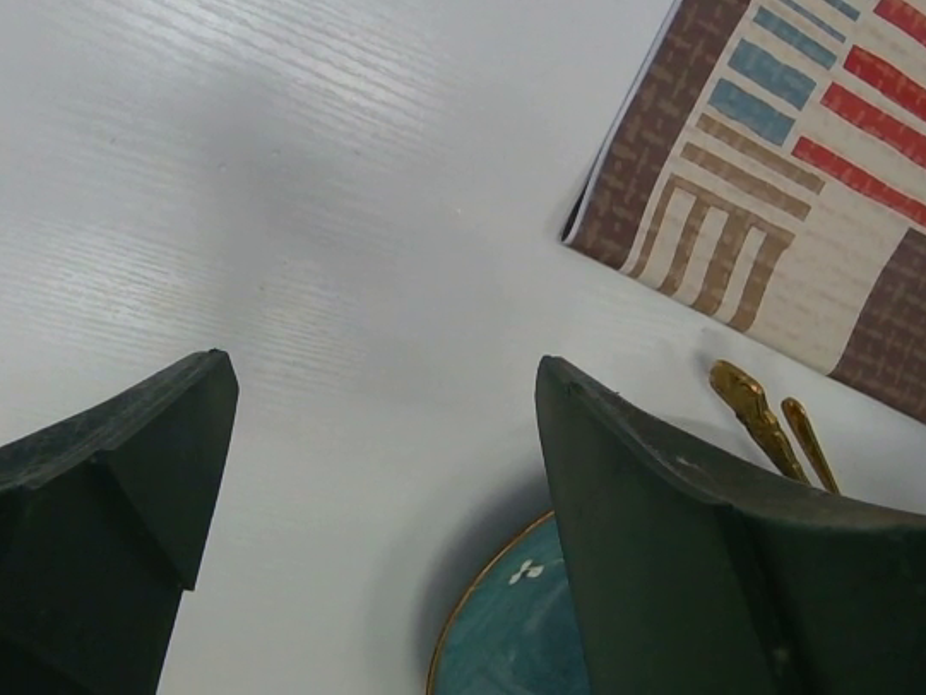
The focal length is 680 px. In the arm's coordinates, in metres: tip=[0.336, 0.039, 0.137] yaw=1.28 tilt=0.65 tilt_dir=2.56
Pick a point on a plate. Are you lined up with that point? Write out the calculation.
Plate: at (509, 642)
Spot straight below the gripper: (319, 247)
Gap right in the image ≈ 0.092 m
Gap up in the image ≈ -0.208 m
Image right, in the arm's axes = (cos(yaw), sin(yaw)) = (cos(1.28), sin(1.28)) = (0.287, 0.958)
Image up, in the arm's axes = (-sin(yaw), cos(yaw)) = (-0.958, 0.287)
Move = gap right × image right + gap up × image up = 0.092 × (0.287, 0.958) + (-0.208) × (-0.958, 0.287) = (0.226, 0.028) m
Goal = tip + move = (0.336, 0.039) + (0.226, 0.028) = (0.562, 0.067) m
Length of the move = √(0.226² + 0.028²) = 0.228 m
Lined up (within 0.02 m)? 0.228 ≥ 0.02, so no
